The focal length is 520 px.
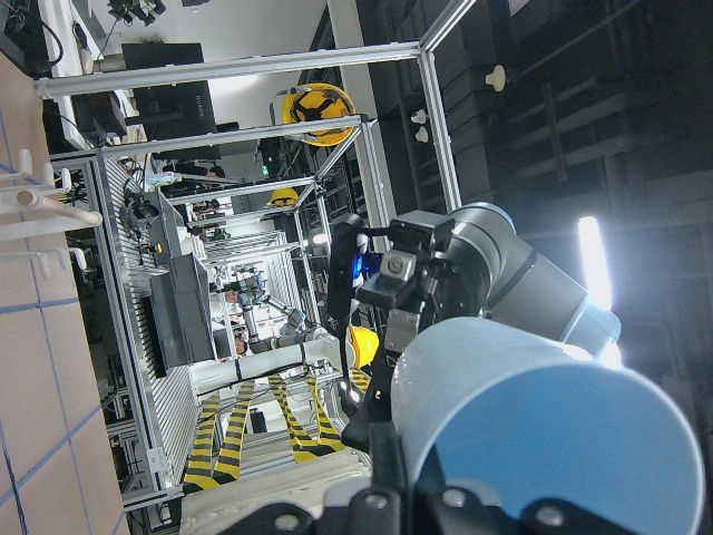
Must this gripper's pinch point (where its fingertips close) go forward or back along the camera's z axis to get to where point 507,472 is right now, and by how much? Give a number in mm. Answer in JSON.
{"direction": "forward", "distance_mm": 35}

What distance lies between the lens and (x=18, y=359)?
785mm

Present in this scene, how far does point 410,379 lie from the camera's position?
173 millimetres

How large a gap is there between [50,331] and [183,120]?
1.506 metres

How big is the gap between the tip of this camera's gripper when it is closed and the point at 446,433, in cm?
4.1

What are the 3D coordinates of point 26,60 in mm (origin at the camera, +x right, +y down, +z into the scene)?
(-708, -444, 1091)

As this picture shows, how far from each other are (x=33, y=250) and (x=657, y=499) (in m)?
1.028

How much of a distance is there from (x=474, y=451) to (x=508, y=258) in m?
0.299

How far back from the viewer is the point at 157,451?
5.740 feet

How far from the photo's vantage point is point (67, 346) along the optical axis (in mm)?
1018

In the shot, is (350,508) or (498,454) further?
(498,454)

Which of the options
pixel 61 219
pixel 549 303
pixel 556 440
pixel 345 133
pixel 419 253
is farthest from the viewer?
pixel 345 133

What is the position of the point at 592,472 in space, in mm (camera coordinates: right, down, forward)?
(78, 68, 174)

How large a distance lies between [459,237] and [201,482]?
1716mm

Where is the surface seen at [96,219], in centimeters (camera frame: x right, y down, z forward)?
(-35.4, -6.8, 69.4)

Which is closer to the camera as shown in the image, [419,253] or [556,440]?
[556,440]

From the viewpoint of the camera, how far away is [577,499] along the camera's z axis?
0.178m

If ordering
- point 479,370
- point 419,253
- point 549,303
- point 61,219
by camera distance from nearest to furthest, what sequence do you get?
1. point 479,370
2. point 419,253
3. point 549,303
4. point 61,219

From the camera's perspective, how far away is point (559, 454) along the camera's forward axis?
0.606 feet

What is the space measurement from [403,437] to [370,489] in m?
0.030

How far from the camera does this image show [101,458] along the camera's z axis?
1089 mm

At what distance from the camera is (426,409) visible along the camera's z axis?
140mm

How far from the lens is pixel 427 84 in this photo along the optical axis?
1.368 metres

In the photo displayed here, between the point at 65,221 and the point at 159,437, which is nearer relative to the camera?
the point at 65,221

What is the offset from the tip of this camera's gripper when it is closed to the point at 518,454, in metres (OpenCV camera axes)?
(0.048, 0.012, 0.035)

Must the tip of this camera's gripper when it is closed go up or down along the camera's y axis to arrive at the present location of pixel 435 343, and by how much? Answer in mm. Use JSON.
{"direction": "up", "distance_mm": 32}

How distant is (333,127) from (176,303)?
871 mm
